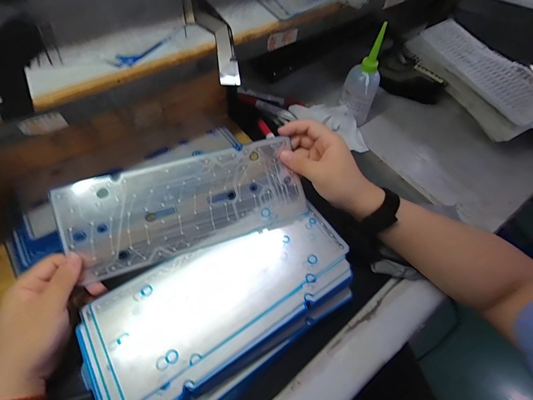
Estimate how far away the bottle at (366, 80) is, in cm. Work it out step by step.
Opposite edges: (386, 20), (351, 114)
Real span ~ 17.6 cm
Span in the image = sqrt((386 - 351)**2 + (114 - 20)**2) = 100 px
Focal length ~ 280 px
Depth = focal length * real span / span in the image = 280 * 17.6 / 100 = 49.3 cm
